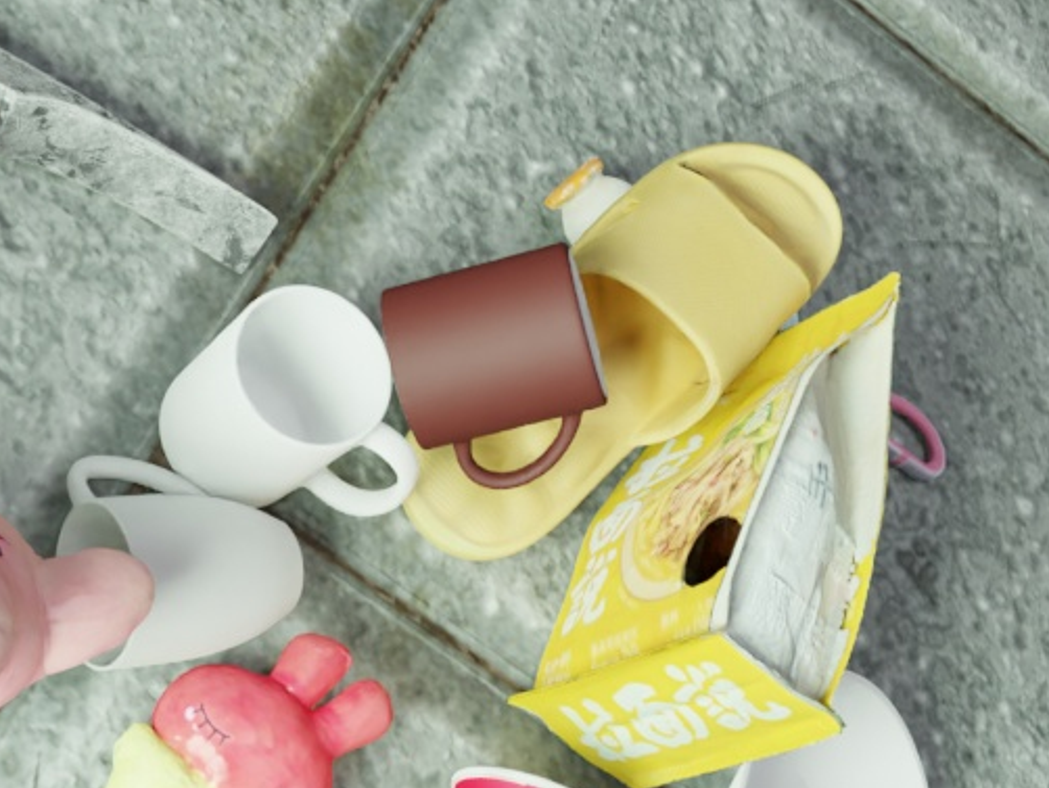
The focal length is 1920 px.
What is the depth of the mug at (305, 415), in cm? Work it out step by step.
Opposite edges: (163, 451), (417, 451)
True size ≈ 11.2 cm
Apparent size = 417 - 163 = 254 px
Depth = focal length × true size / apparent size = 1920 × 11.2 / 254 = 84.7 cm
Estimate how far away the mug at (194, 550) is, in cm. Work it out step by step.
Opposite edges: (57, 553), (302, 553)
True size ≈ 10.5 cm
Apparent size = 302 - 57 = 245 px
Depth = focal length × true size / apparent size = 1920 × 10.5 / 245 = 82.3 cm
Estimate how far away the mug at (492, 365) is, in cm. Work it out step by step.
Opposite edges: (469, 266), (527, 484)
True size ≈ 9.9 cm
Apparent size = √((527 - 469)² + (484 - 266)²) = 226 px
Depth = focal length × true size / apparent size = 1920 × 9.9 / 226 = 84.1 cm
